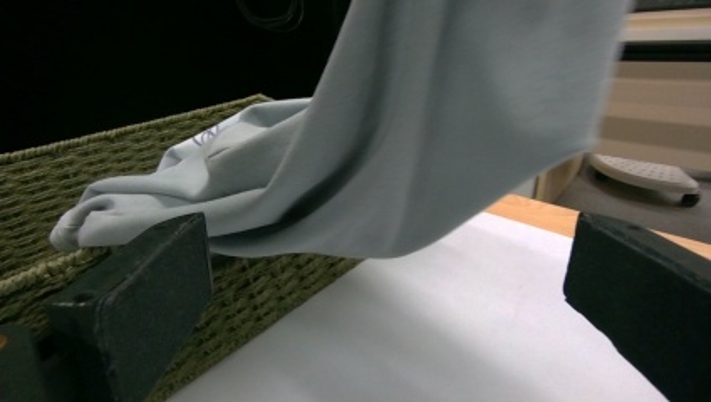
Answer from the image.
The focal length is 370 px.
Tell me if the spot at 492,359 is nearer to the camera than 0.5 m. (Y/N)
Y

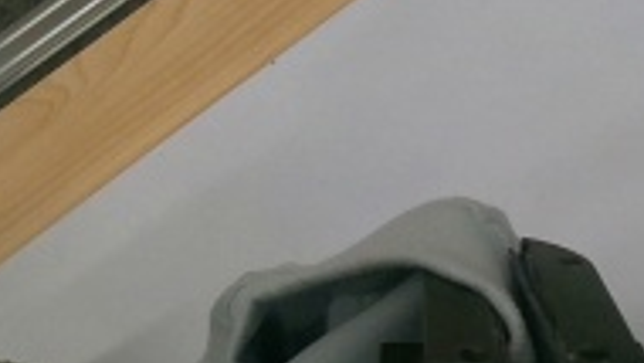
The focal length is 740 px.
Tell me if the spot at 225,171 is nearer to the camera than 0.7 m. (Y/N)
Y

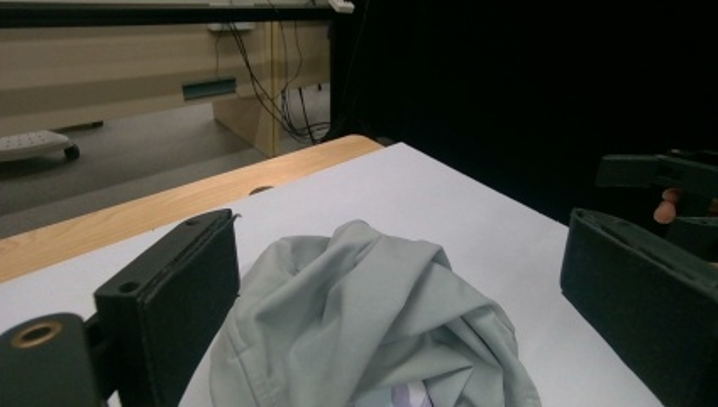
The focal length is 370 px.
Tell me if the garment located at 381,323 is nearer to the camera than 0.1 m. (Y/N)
N

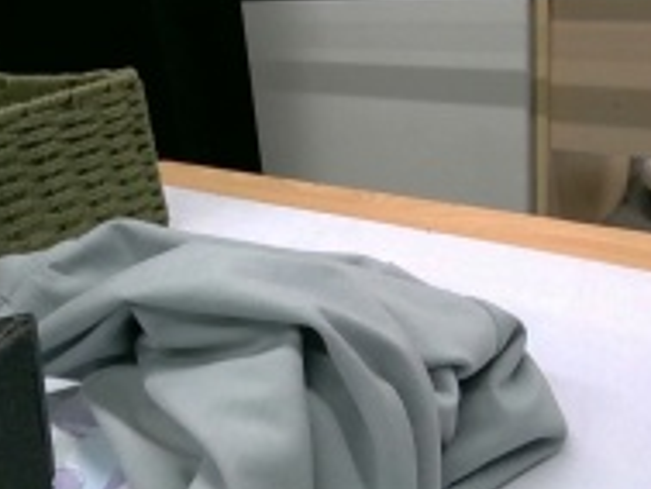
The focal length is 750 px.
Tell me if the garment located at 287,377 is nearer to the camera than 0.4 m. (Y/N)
Y

